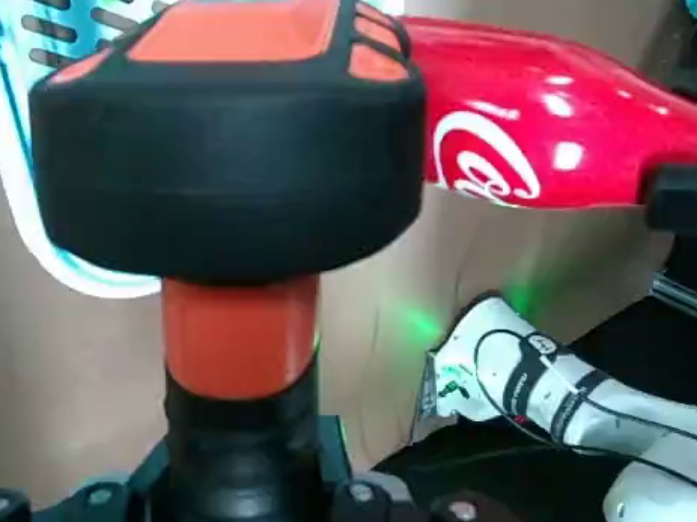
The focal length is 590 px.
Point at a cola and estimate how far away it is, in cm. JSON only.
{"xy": [541, 140], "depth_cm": 13.2}
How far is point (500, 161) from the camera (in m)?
0.14
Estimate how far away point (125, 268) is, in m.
0.08
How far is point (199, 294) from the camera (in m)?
0.10
